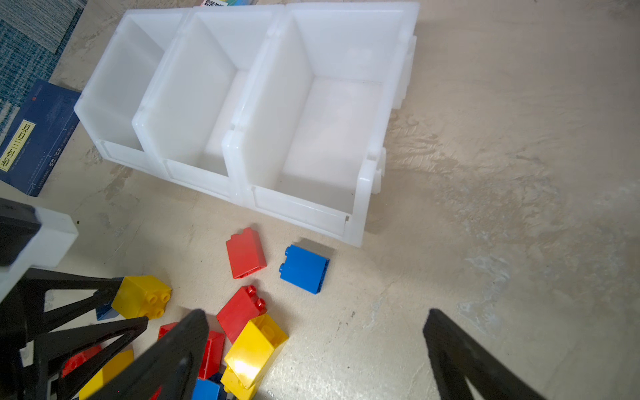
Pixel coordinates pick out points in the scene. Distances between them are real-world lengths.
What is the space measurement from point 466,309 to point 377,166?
13.6cm

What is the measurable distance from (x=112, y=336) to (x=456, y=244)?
307 mm

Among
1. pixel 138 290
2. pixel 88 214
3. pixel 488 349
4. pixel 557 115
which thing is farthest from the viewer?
pixel 88 214

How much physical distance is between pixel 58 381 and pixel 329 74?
13.84 inches

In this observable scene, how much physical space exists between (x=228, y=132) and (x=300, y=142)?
0.087 meters

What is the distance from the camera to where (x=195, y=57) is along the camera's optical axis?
256 mm

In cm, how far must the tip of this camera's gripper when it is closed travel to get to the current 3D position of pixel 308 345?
13.9

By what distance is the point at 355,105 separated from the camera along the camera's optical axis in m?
0.251

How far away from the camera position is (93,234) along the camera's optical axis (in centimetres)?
32.3

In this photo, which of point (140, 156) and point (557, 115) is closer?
point (557, 115)

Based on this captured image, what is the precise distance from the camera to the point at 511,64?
0.722 ft

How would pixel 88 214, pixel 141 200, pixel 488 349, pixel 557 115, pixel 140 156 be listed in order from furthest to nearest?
pixel 88 214, pixel 141 200, pixel 140 156, pixel 557 115, pixel 488 349

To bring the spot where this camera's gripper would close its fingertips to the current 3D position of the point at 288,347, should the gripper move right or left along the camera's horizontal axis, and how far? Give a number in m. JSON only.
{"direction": "left", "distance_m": 0.025}

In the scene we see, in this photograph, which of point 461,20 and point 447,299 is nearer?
point 447,299

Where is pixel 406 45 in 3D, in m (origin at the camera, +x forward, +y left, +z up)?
(0.167, -0.067, 0.105)

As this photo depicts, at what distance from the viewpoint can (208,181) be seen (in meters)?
0.235

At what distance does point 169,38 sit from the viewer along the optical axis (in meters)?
0.303

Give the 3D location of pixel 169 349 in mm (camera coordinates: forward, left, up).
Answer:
(72, 47, -46)

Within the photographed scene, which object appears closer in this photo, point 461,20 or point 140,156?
point 461,20

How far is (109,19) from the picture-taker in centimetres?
47.1

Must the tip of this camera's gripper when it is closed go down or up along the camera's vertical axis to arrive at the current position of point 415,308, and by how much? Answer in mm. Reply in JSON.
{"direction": "down", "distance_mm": 38}

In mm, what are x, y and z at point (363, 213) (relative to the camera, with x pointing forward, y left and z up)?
(170, -35, -12)

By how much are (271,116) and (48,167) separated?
453 mm

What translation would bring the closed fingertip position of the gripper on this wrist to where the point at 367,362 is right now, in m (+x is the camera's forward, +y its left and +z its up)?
(0.098, -0.044, -0.082)

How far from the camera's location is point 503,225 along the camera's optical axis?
19.0cm

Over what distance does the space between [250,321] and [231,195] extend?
0.362ft

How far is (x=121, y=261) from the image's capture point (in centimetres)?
29.6
